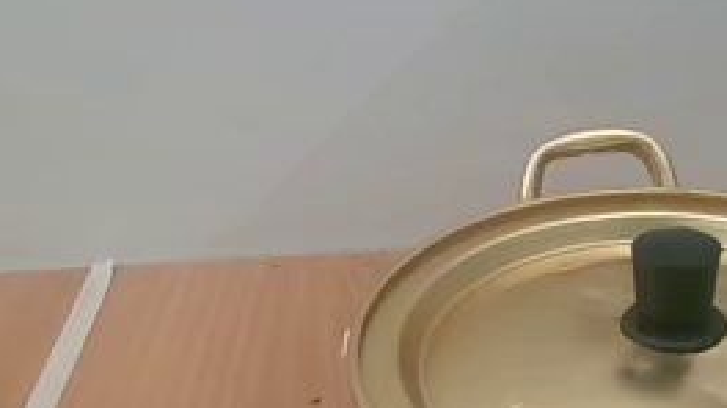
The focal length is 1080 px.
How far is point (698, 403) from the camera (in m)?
0.257
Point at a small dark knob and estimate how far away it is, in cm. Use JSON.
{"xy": [676, 321], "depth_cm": 27.2}
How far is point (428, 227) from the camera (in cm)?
48.9
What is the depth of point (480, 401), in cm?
26.9
